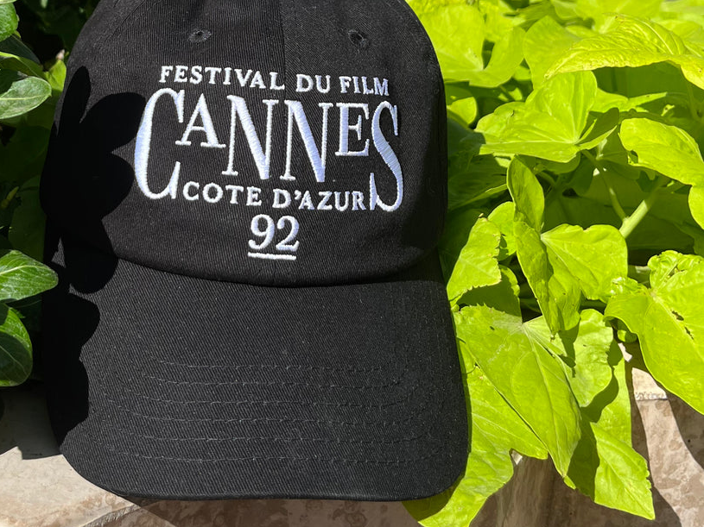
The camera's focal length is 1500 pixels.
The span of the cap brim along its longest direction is seventeen centimetres.
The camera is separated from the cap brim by sixty centimetres.
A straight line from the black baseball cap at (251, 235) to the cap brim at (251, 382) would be six centimetres long.
